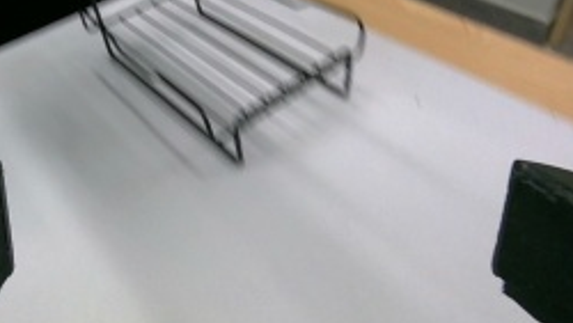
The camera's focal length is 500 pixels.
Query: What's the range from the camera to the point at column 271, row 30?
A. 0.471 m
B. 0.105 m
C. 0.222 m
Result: A
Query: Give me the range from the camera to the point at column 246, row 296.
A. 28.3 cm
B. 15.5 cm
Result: A
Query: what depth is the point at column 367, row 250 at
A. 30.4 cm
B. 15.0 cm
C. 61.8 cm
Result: A
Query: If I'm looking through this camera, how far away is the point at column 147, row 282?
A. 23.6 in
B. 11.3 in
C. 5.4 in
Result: B
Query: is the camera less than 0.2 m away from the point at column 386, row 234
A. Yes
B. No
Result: B
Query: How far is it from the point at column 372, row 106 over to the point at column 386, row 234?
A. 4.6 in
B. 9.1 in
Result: A
